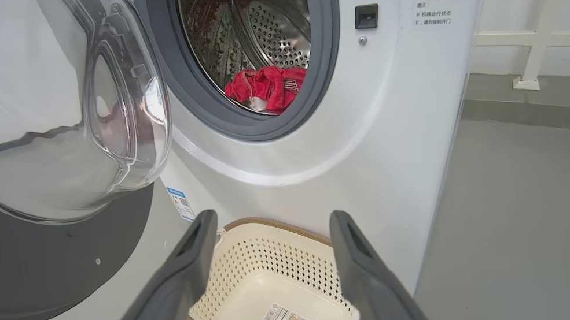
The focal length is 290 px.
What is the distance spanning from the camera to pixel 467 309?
0.50 meters

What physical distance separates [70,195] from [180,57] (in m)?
0.36

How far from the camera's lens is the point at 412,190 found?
0.38m

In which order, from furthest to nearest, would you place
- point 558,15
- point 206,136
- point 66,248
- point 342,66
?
1. point 558,15
2. point 206,136
3. point 342,66
4. point 66,248

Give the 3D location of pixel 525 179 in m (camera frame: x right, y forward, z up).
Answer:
(0.644, 0.781, -0.054)

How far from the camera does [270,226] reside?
56.1 centimetres

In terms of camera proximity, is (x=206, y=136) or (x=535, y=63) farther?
(x=535, y=63)

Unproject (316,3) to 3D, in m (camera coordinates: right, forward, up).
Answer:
(0.034, 0.335, 0.171)

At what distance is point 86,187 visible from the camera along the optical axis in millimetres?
277

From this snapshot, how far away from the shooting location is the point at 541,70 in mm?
1139

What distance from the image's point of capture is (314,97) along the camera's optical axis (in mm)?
398

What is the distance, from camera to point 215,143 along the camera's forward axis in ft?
1.83

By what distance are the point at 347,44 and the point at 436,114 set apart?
0.410 feet

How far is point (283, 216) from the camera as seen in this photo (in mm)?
546

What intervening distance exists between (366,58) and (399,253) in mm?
299

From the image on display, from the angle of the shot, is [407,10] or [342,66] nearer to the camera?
[407,10]

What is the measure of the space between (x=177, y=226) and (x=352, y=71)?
68.2cm

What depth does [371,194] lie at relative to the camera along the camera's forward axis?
0.41 metres

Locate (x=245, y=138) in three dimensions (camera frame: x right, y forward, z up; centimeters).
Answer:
(-7.1, 51.1, 3.6)

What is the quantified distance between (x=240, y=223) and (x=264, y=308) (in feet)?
0.60

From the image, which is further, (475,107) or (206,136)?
(475,107)

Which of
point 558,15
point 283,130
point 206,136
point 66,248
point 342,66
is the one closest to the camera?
point 66,248

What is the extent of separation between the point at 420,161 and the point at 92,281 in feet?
1.39
